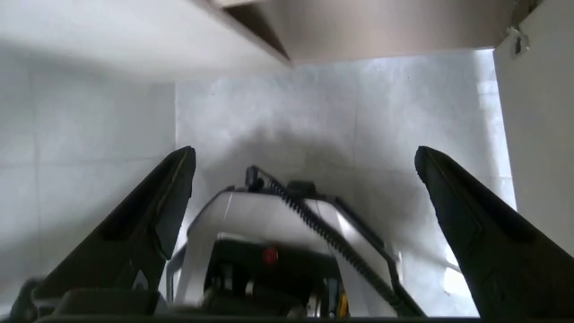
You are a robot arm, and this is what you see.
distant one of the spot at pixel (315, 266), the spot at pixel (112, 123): The spot at pixel (112, 123).
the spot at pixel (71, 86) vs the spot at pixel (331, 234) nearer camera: The spot at pixel (331, 234).
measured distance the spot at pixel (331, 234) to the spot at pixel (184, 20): 40.7cm.
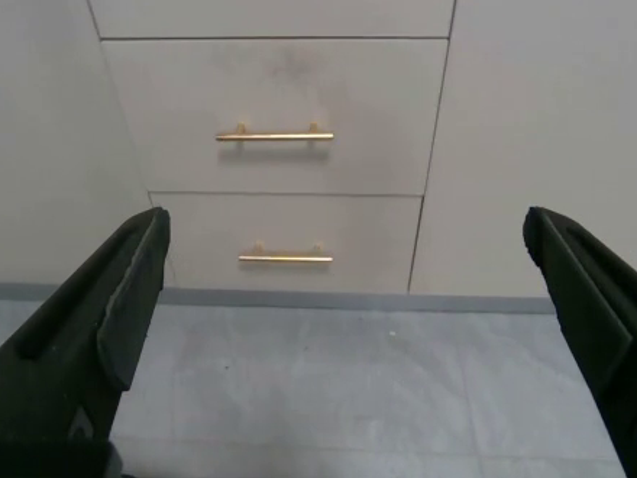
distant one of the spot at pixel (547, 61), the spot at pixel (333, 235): The spot at pixel (333, 235).
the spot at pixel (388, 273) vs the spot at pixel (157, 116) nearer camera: The spot at pixel (157, 116).
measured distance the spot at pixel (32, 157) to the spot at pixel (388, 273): 56.0cm.
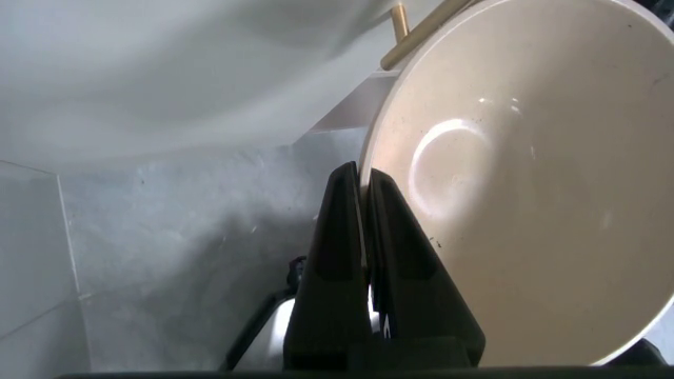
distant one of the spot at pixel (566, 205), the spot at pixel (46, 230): The spot at pixel (46, 230).
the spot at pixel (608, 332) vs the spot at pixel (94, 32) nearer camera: The spot at pixel (608, 332).
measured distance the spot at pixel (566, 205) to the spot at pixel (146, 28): 23.8cm.
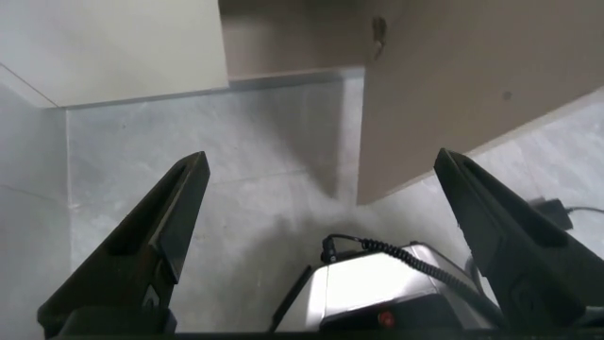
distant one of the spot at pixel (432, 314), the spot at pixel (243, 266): The spot at pixel (243, 266).
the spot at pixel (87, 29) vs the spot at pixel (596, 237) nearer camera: The spot at pixel (87, 29).
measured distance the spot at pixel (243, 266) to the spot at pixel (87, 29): 59.6cm.
